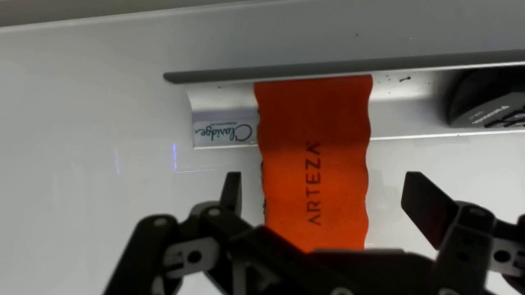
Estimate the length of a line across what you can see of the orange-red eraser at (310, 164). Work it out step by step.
Physical size ≈ 5.0 cm
Edges: (262, 167), (365, 161)
Size in the image = √((365 − 262)² + (167 − 161)²) = 103 px
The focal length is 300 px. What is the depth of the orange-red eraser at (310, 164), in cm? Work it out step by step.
Depth = focal length × physical size ÷ size in the image = 300 × 5.0 ÷ 103 = 14.6 cm
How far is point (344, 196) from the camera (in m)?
0.150
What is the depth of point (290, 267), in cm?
8.0
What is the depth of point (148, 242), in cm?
9.7
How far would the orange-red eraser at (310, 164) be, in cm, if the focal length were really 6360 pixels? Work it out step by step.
Depth = focal length × physical size ÷ size in the image = 6360 × 5.0 ÷ 103 = 308.7 cm
